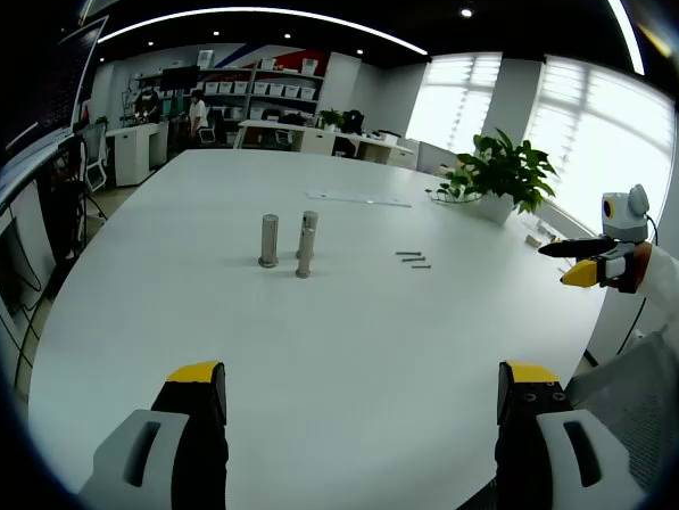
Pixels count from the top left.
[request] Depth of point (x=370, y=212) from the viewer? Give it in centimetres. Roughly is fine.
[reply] 48
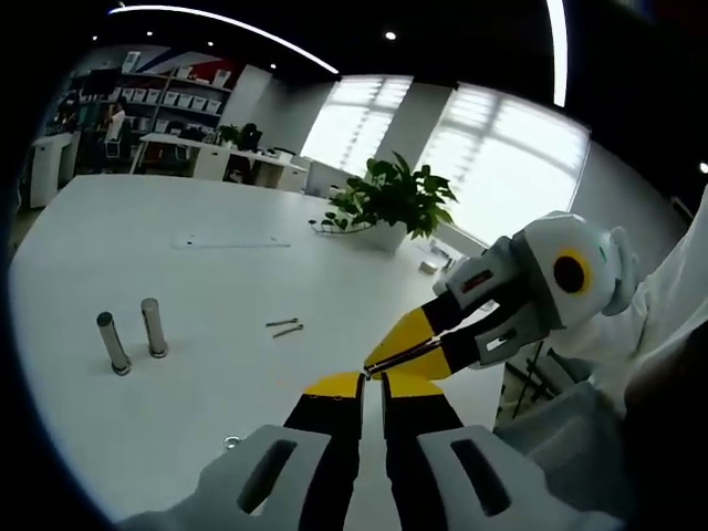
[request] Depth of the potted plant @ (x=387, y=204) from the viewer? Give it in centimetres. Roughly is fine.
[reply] 79
